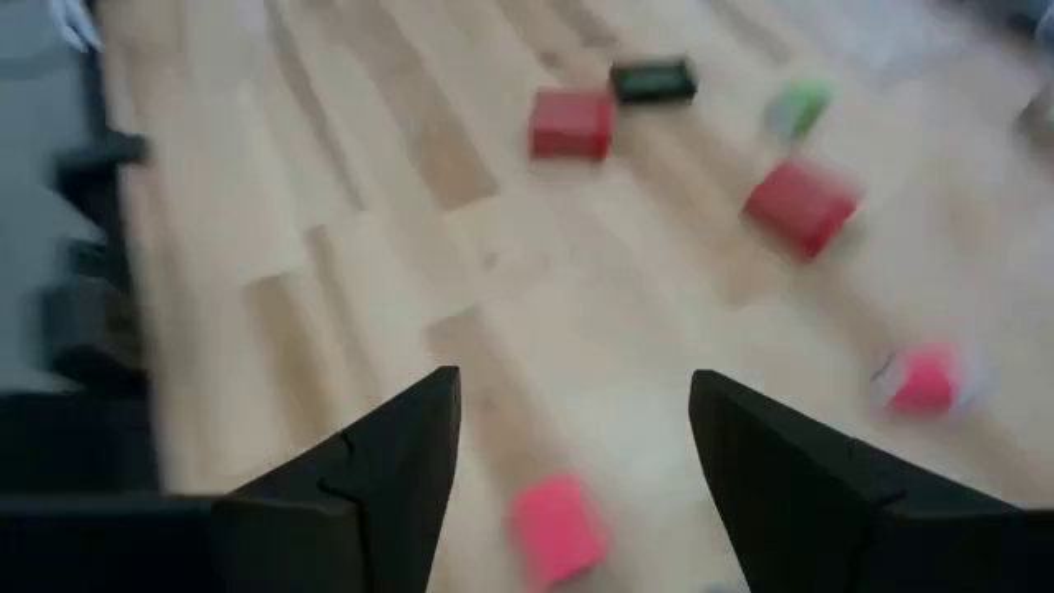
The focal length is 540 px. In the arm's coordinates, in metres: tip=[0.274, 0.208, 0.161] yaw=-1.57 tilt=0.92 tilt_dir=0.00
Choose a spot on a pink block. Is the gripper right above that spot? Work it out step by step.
Pink block: pixel (554, 521)
Going straight down, the gripper lands at: (548, 518)
Error right in the image: about 0.002 m
Error up in the image: about -0.001 m
Image right, in the arm's axes = (cos(yaw), sin(yaw)) = (cos(-1.57), sin(-1.57)) = (0.001, -1.000)
Image up, in the arm's axes = (-sin(yaw), cos(yaw)) = (1.000, 0.001)
Move = error right * image right + error up * image up = 0.002 * (0.001, -1.000) + (-0.001) * (1.000, 0.001) = (-0.001, -0.002) m
Target = tip + move = (0.274, 0.208) + (-0.001, -0.002) = (0.273, 0.206) m
Length of the move = sqrt((-0.001)^2 + (-0.002)^2) = 0.002 m
Lined up (within 0.02 m)? 0.002 < 0.02, so yes
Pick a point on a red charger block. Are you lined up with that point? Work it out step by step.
Red charger block: pixel (572, 116)
Going straight down, the gripper lands at: (548, 518)
Error right in the image: about 0.020 m
Error up in the image: about 0.261 m
Image right, in the arm's axes = (cos(yaw), sin(yaw)) = (cos(-1.57), sin(-1.57)) = (0.001, -1.000)
Image up, in the arm's axes = (-sin(yaw), cos(yaw)) = (1.000, 0.001)
Move = error right * image right + error up * image up = 0.020 * (0.001, -1.000) + 0.261 * (1.000, 0.001) = (0.261, -0.020) m
Target = tip + move = (0.274, 0.208) + (0.261, -0.020) = (0.535, 0.188) m
Length of the move = sqrt(0.261^2 + (-0.020)^2) = 0.262 m
Lined up (within 0.02 m)? 0.262 >= 0.02, so no
